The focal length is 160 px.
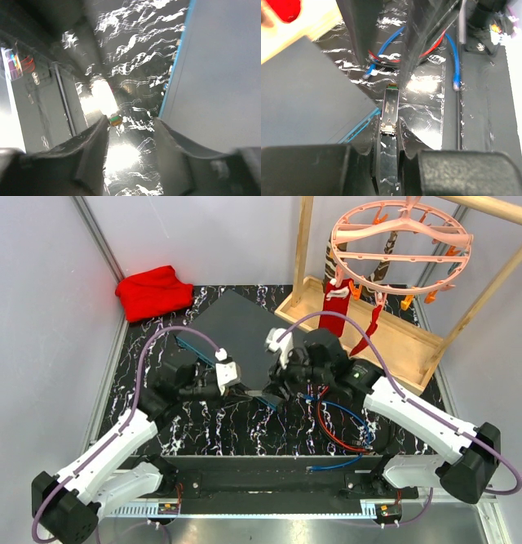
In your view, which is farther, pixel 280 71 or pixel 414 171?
pixel 280 71

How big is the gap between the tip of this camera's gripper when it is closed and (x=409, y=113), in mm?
225

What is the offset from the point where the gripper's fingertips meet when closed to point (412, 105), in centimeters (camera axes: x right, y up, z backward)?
(5.0, 0.5, -22.7)

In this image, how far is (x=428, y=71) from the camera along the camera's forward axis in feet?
1.339

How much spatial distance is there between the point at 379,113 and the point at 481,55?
0.306m

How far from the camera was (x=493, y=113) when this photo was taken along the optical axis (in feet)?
1.169

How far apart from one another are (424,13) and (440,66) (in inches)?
13.63

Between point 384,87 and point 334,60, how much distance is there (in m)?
0.164

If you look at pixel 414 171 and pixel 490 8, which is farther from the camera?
pixel 490 8

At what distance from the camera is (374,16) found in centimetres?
13.9

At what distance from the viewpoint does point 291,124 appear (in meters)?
0.329

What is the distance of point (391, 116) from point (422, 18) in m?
0.077

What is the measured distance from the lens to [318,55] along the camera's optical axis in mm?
389

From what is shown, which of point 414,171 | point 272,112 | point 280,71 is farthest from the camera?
point 280,71

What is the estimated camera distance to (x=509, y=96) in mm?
369

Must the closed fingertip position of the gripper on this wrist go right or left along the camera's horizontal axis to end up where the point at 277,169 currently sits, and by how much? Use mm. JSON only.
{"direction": "left", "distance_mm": 21}

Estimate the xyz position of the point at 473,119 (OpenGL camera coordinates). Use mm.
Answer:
(183, -44, -355)

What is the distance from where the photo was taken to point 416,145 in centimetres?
8.0

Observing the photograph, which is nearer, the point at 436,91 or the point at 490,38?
the point at 436,91

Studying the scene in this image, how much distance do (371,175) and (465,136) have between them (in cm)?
32.0

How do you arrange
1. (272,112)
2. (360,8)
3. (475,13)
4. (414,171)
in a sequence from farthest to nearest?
(475,13), (272,112), (360,8), (414,171)

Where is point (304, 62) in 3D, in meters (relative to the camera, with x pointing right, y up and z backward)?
(-0.213, 0.089, -0.383)

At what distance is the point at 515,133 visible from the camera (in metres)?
0.337

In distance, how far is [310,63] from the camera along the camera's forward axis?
0.382 meters

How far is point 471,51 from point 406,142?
419 millimetres

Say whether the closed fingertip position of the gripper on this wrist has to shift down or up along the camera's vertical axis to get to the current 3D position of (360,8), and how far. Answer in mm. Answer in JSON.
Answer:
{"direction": "up", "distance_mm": 86}

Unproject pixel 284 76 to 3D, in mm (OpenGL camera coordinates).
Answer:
(-255, 54, -372)
